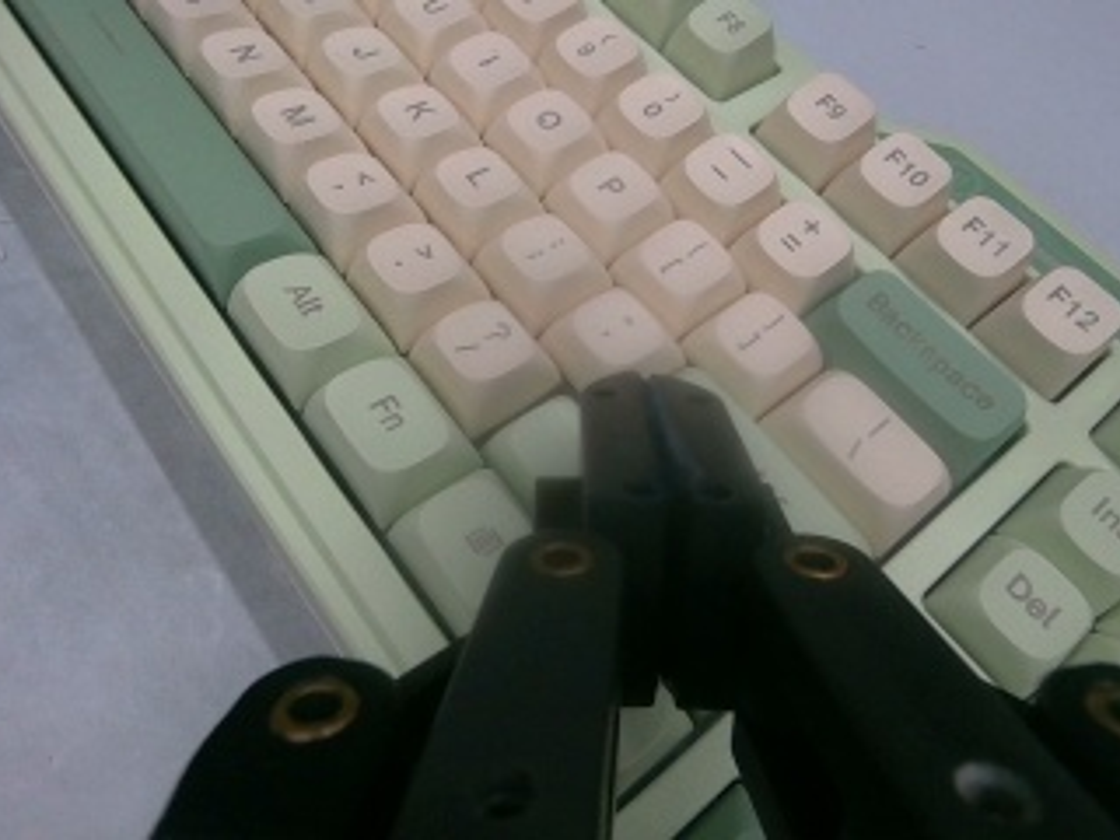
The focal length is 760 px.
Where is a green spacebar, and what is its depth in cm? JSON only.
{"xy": [222, 215], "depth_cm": 12.1}
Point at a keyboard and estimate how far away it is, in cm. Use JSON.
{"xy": [428, 208], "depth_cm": 13.2}
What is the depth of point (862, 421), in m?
0.12
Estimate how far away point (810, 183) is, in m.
0.15
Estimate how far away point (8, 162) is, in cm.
15.4
